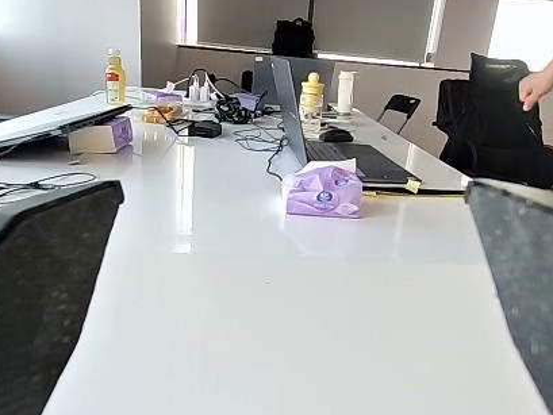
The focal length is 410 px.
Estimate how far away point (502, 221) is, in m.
0.084
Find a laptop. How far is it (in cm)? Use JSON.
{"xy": [377, 172], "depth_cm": 86.0}
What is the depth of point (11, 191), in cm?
62.0
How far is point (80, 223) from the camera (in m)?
0.083
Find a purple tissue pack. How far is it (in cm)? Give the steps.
Location: (323, 189)
Opposite edges: (284, 189), (361, 189)
Size in pixels = 361 - 284 = 77 px
True size ≈ 11.9 cm
Depth = focal length × true size / size in pixels = 410 × 11.9 / 77 = 63.4 cm
